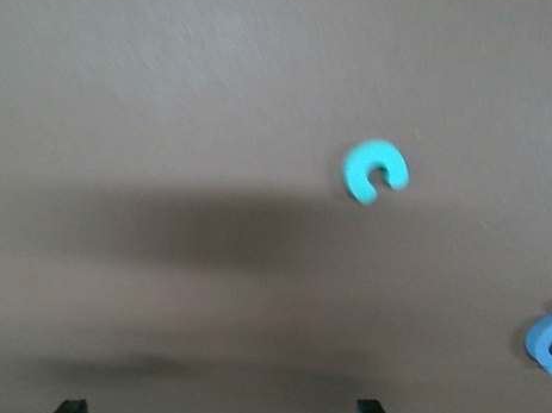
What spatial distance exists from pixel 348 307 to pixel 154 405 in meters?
0.099

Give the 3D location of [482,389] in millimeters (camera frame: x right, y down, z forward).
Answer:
(98, 88, 219)

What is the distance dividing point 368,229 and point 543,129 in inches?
3.33

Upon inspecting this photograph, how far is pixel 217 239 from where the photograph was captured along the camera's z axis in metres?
0.194

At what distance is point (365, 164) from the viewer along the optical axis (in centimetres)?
18.9

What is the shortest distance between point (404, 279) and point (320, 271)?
3.8 cm

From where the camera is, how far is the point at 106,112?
18.1 cm

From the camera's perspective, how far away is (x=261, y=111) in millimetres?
188

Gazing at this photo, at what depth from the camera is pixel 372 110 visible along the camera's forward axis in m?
0.193

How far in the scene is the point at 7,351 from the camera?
0.625 ft

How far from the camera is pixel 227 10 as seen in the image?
181 millimetres

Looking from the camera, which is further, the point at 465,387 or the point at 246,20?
the point at 465,387

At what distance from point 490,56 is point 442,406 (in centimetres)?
15.8

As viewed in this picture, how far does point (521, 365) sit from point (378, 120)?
0.136 m

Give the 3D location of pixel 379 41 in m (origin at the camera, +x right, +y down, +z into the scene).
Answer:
(0.041, -0.065, 0.189)

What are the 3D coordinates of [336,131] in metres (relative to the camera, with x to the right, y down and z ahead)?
(0.025, -0.030, 0.193)

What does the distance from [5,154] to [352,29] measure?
14.6cm

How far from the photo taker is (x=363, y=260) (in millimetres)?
203

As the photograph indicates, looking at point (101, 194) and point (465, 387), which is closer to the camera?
point (101, 194)

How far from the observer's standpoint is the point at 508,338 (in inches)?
8.53
